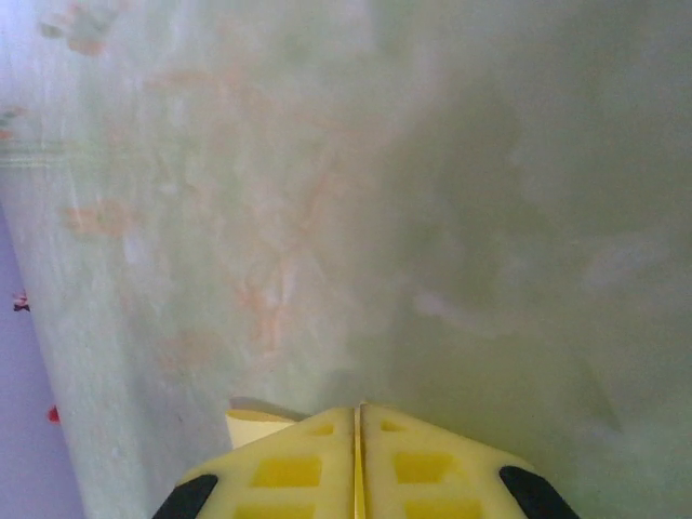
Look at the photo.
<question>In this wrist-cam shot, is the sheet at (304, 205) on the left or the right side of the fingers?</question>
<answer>Left</answer>
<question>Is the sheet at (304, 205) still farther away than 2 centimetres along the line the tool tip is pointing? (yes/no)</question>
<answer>Yes</answer>
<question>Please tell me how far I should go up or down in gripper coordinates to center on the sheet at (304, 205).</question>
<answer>Up by 3.9 centimetres</answer>
